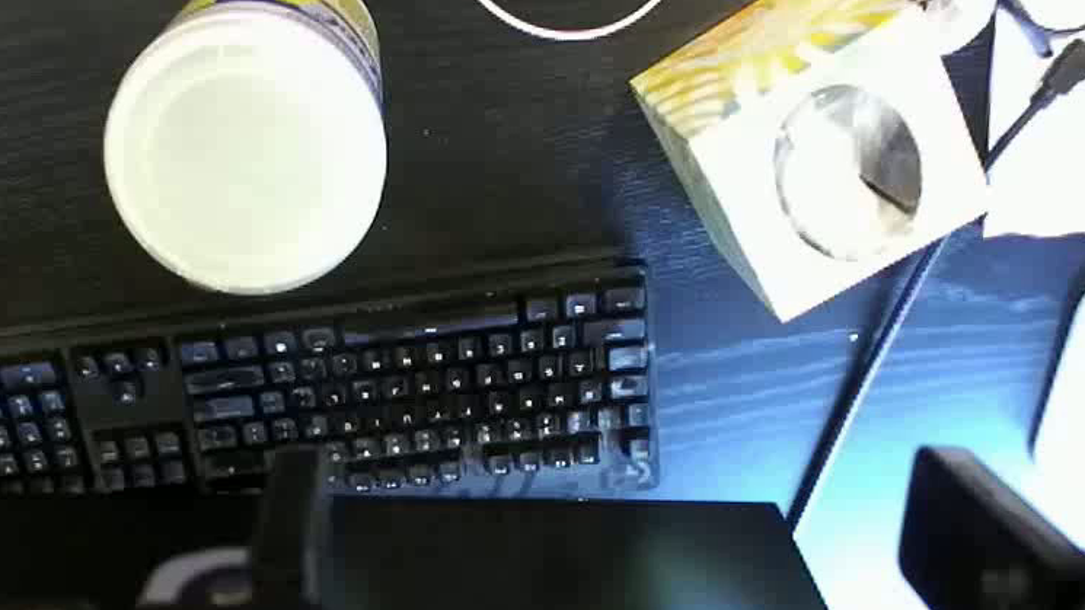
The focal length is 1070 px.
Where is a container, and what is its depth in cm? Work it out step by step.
Location: (243, 125)
Endpoints: (107, 123), (383, 123)
Size in the image = 383 - 107 = 276 px
True size: about 10.3 cm
Depth = focal length * true size / size in the image = 1070 * 10.3 / 276 = 39.9 cm
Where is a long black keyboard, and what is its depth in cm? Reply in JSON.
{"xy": [463, 387], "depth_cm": 64.8}
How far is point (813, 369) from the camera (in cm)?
70.2
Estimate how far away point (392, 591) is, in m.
0.558
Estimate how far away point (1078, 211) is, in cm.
65.5
